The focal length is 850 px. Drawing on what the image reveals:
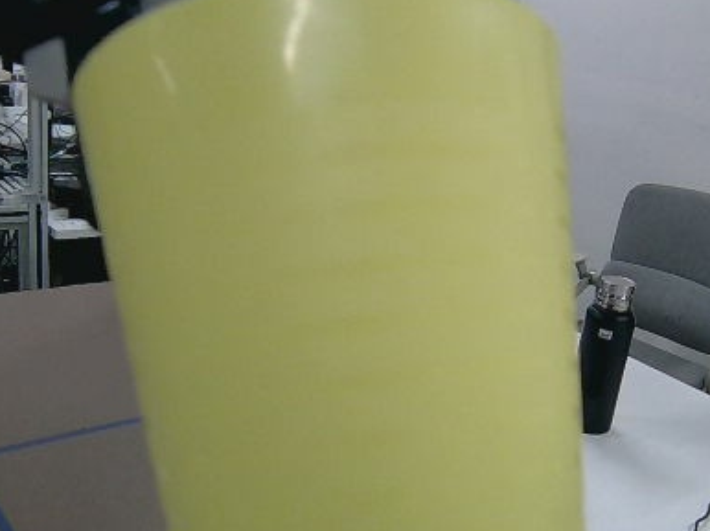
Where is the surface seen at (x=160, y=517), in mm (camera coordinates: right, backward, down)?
(-170, -758, 222)

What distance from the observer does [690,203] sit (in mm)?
2404

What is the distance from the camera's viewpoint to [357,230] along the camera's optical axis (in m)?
0.111

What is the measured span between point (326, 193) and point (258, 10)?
0.025 metres

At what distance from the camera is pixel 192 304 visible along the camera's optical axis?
11.7 cm

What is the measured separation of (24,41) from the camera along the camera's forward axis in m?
0.191

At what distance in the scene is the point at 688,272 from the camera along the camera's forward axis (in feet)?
7.850

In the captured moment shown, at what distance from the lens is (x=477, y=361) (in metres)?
0.115

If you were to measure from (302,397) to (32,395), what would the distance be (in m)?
0.905

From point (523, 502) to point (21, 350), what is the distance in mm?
1016

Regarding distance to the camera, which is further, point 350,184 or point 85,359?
point 85,359

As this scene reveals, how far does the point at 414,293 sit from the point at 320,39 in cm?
3.5

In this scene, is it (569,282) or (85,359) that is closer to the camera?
(569,282)

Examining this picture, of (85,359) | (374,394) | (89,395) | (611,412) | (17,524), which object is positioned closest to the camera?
(374,394)

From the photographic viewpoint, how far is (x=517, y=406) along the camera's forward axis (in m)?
0.118

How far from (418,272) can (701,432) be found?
1261 millimetres

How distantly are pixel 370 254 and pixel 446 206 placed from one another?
1.3cm

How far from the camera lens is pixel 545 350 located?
12.3cm

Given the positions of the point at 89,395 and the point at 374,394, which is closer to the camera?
the point at 374,394

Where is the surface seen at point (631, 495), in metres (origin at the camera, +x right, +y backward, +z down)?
(0.355, -1.053, 0.295)

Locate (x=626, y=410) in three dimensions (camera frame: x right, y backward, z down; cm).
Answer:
(42.2, -128.6, 22.6)

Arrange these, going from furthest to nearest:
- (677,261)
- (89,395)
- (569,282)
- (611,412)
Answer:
(677,261) > (611,412) > (89,395) > (569,282)

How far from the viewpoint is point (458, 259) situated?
11.5cm
